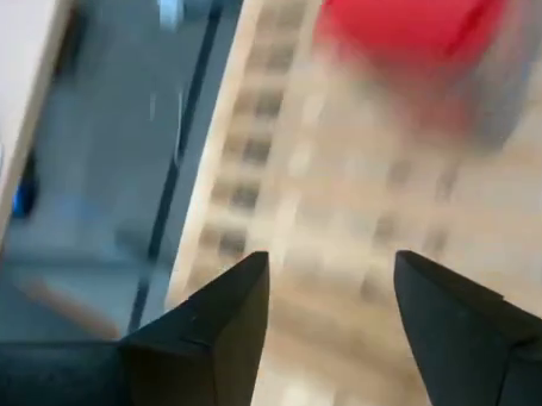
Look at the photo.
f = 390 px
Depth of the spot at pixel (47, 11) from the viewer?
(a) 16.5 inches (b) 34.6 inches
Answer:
(b) 34.6 inches
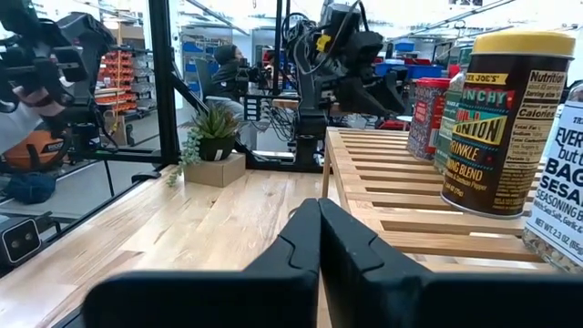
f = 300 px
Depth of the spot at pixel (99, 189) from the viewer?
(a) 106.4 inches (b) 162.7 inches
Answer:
(a) 106.4 inches
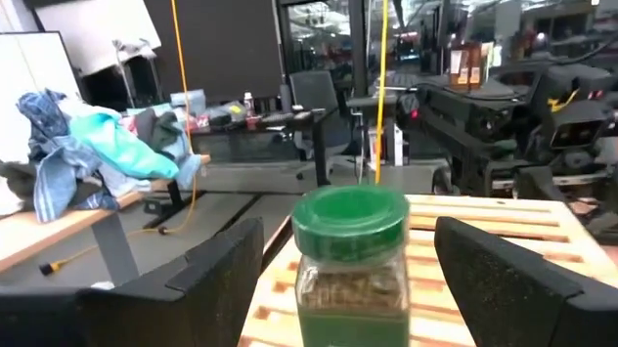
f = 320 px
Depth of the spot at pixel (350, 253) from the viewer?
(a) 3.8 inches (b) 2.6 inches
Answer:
(a) 3.8 inches
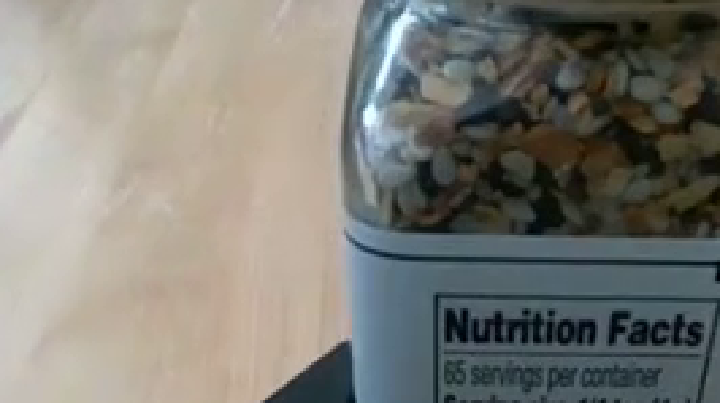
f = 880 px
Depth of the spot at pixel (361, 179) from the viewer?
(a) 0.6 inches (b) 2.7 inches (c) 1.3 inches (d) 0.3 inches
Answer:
(b) 2.7 inches
